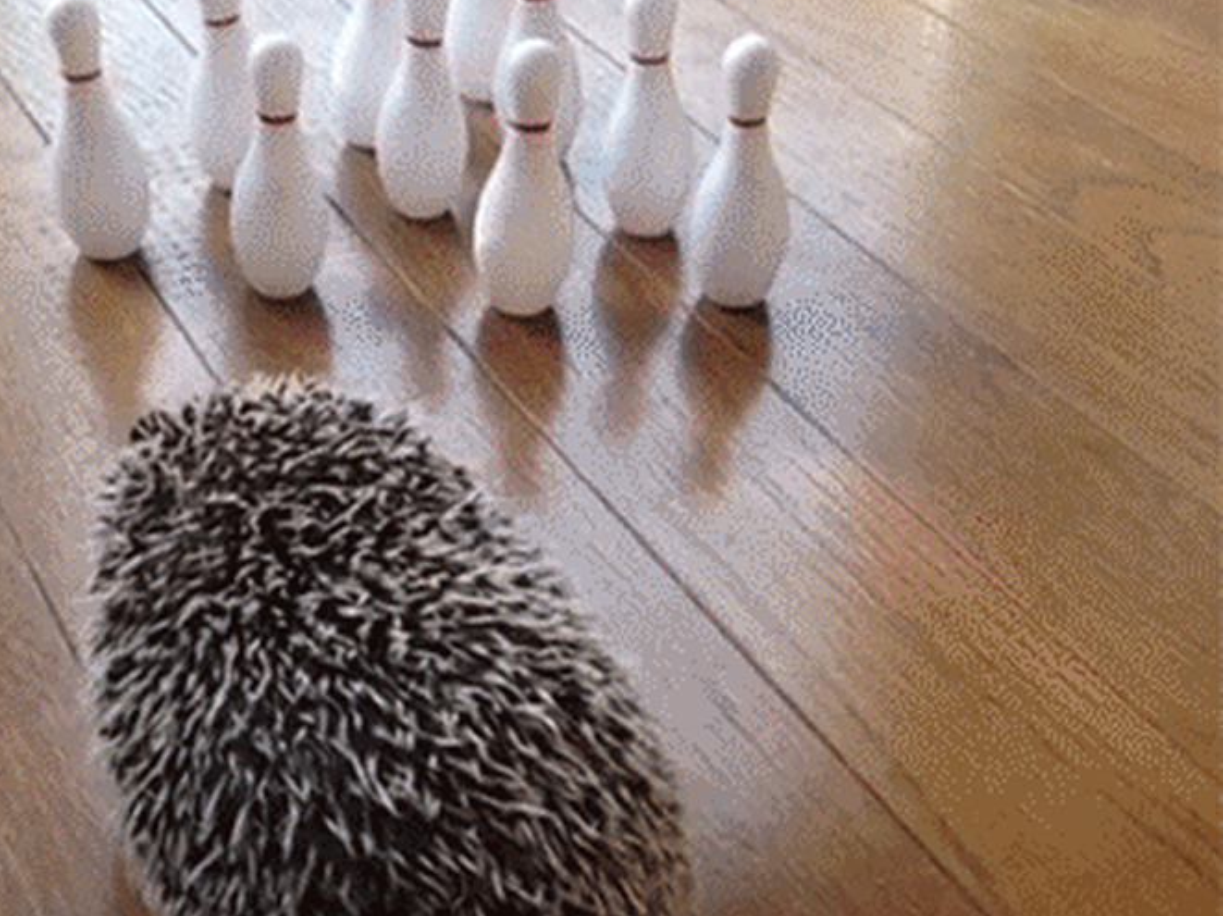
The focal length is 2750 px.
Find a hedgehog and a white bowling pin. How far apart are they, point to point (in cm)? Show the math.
Hedgehog: at (382, 778), depth ≈ 52.6 cm
White bowling pin: at (524, 191), depth ≈ 75.3 cm
Offset in the image plane ≈ 13.7 cm
Depth offset = 75.3 - 52.6 = 22.7 cm
Distance = √(offset in the image plane² + depth offset²) = √(13.7² + 22.7²) = 26.5 cm
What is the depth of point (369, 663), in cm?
53.8
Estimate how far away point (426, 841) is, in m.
0.521
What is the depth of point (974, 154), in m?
0.862
